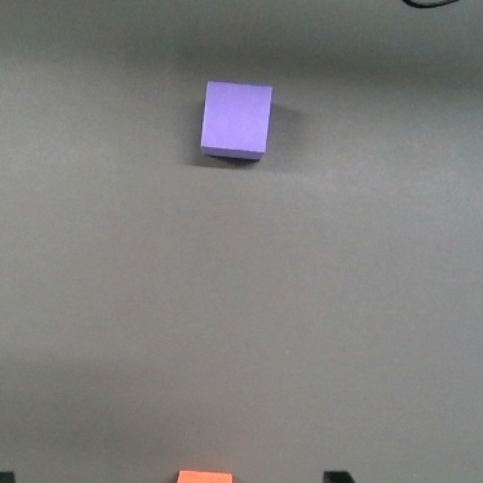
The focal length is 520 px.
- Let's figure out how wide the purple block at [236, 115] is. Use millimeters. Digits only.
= 59
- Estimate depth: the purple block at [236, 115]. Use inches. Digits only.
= 19.1
